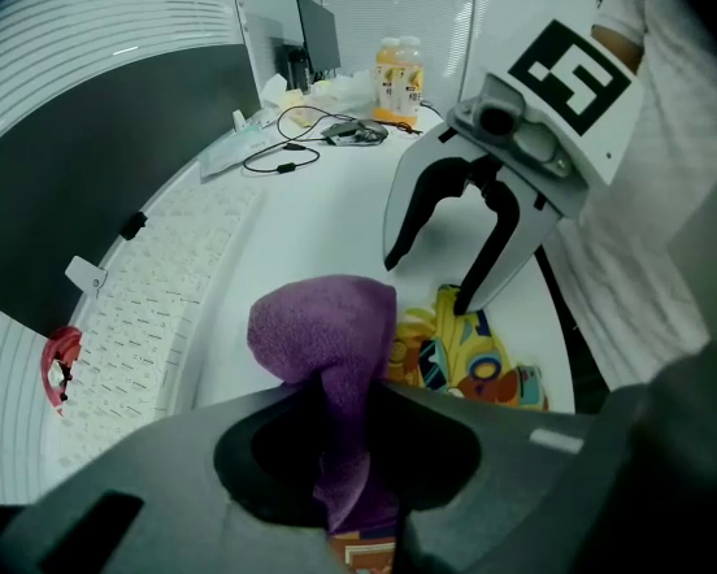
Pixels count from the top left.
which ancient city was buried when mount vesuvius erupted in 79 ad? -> pompeii was buried by that eruption, along with nearby herculaneum.
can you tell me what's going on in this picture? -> a gripper is holding a bunched-up purple cloth over a white table, with a second gripper, some colourful cartoon-like items, bottles and a cable nearby.
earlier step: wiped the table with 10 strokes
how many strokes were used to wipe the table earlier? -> the table was wiped with 10 strokes.
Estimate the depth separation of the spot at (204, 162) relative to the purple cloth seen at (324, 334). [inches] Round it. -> approximately 7 inches
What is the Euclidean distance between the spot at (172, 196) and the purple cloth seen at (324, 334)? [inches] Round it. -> approximately 10 inches
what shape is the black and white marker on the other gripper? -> roughly square
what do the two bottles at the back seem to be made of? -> clear plastic, by the look of it
